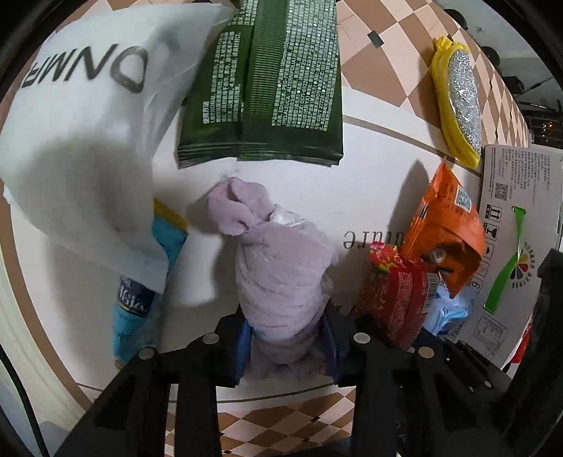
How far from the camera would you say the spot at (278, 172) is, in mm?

I'd say 103 mm.

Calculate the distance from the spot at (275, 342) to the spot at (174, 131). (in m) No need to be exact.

I get 0.11 m.

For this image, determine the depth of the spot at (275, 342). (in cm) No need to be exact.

That's 9 cm.

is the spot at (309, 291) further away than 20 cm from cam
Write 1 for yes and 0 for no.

0

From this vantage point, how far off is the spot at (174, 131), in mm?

The depth is 85 mm.

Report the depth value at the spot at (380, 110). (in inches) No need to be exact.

Estimated at 4 in.

